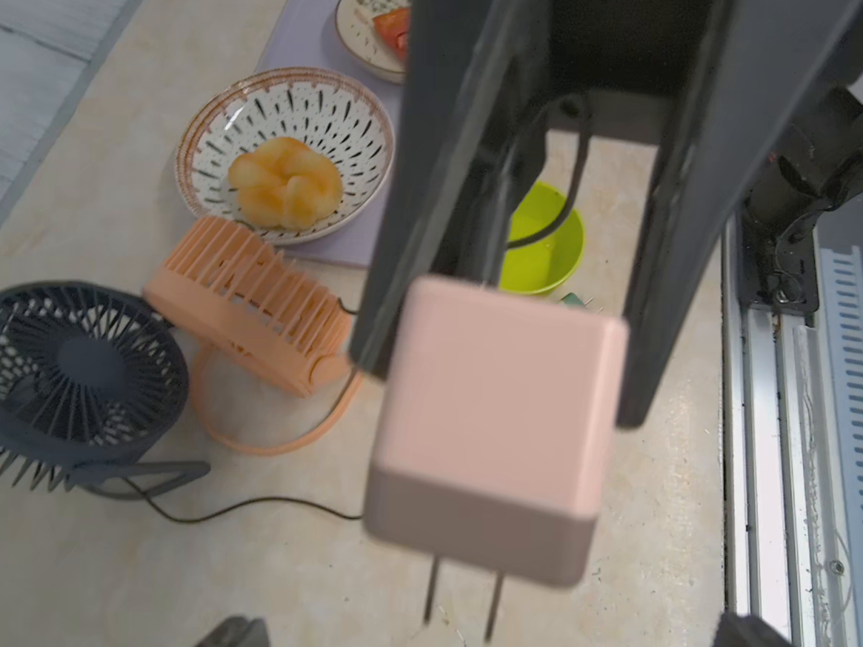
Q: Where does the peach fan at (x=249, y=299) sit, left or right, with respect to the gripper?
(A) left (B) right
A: (A) left
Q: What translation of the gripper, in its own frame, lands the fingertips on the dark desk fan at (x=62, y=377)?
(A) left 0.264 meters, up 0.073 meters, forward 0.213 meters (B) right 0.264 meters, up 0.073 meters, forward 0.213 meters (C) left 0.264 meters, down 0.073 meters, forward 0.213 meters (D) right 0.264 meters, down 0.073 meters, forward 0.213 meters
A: (C) left 0.264 meters, down 0.073 meters, forward 0.213 meters
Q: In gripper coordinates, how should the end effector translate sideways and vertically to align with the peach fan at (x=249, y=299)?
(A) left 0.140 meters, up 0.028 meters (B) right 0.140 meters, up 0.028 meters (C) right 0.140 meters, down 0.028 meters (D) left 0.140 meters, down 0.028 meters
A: (D) left 0.140 meters, down 0.028 meters
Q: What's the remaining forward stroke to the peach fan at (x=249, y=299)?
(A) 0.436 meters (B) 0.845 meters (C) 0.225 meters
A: (C) 0.225 meters
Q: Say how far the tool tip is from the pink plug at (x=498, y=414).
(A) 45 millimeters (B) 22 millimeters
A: (A) 45 millimeters
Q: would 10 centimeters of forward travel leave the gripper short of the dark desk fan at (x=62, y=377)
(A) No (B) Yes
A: (B) Yes
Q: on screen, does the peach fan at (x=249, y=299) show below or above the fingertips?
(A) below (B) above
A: (B) above
